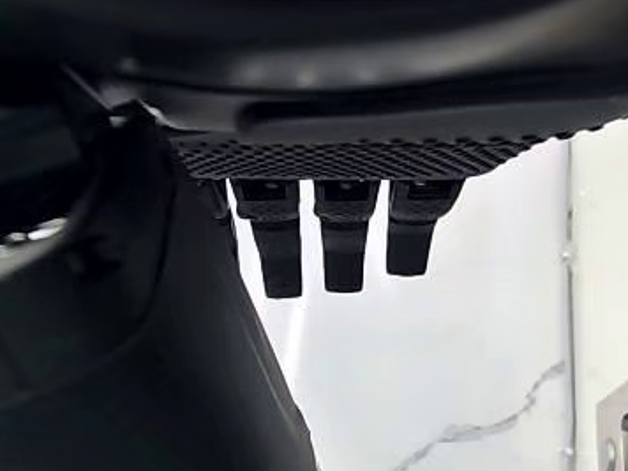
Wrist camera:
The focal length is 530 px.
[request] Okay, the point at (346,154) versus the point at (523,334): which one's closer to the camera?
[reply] Pretty sure it's the point at (346,154).
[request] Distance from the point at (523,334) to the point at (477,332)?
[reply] 1.6in or so.
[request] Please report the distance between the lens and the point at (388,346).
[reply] Around 19.5in.
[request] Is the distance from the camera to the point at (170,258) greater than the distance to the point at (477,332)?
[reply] no
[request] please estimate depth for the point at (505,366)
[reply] Looks like 18.8in.
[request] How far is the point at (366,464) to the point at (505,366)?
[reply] Best guess: 6.0in.
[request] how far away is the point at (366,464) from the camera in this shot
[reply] Around 17.5in.
